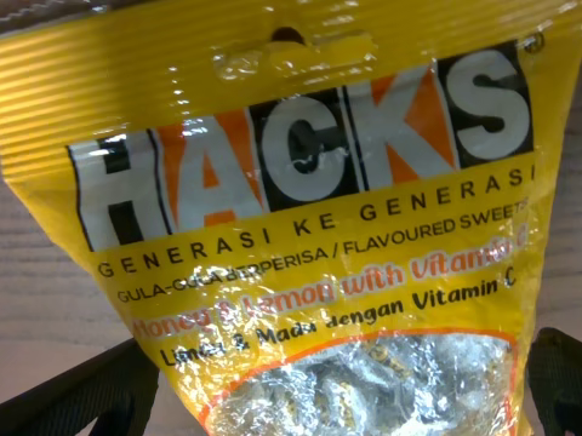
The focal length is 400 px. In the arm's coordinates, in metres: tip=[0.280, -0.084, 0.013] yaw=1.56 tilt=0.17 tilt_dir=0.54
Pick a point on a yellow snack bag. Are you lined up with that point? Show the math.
Yellow snack bag: at (235, 114)
Going straight down, the gripper lands at: (328, 286)
Gap right in the image ≈ -0.017 m
Gap up in the image ≈ 0.058 m
Image right, in the arm's axes = (cos(yaw), sin(yaw)) = (cos(1.56), sin(1.56)) = (0.011, 1.000)
Image up, in the arm's axes = (-sin(yaw), cos(yaw)) = (-1.000, 0.011)
Move = gap right * image right + gap up * image up = -0.017 * (0.011, 1.000) + 0.058 * (-1.000, 0.011) = (-0.058, -0.016) m
New position = tip + move = (0.280, -0.084) + (-0.058, -0.016) = (0.222, -0.100) m
Distance to move = sqrt((-0.058)^2 + (-0.016)^2) = 0.060 m
Lined up (within 0.02 m)? 0.060 >= 0.02, so no
